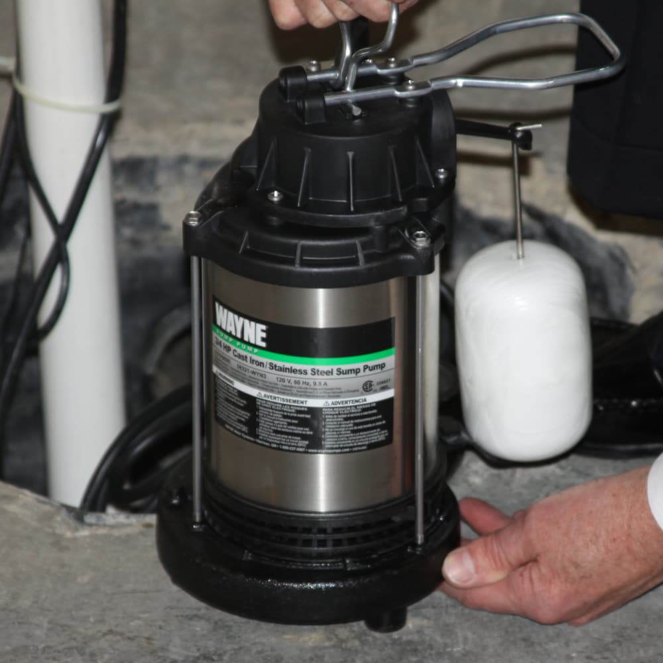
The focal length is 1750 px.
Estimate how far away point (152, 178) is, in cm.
158.8
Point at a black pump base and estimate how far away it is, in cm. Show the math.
Location: (297, 577)
Edges: (159, 556), (435, 585)
Size in the image = √((435 − 159)² + (585 − 556)²) = 278 px
Real size ≈ 17.3 cm
Distance = focal length × real size ÷ size in the image = 1750 × 17.3 ÷ 278 = 108.9 cm
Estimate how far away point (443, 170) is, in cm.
106.7
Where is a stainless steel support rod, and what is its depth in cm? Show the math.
Location: (418, 408)
Edges: (418, 545), (420, 276)
Size in the image = √((420 − 418)² + (545 − 276)²) = 269 px
Real size ≈ 16.2 cm
Distance = focal length × real size ÷ size in the image = 1750 × 16.2 ÷ 269 = 105.4 cm
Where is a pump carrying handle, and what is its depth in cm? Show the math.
Location: (453, 50)
Edges: (309, 81), (617, 47)
Size in the image = √((617 − 309)² + (81 − 47)²) = 310 px
Real size ≈ 18.9 cm
Distance = focal length × real size ÷ size in the image = 1750 × 18.9 ÷ 310 = 106.7 cm
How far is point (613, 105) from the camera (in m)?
1.247
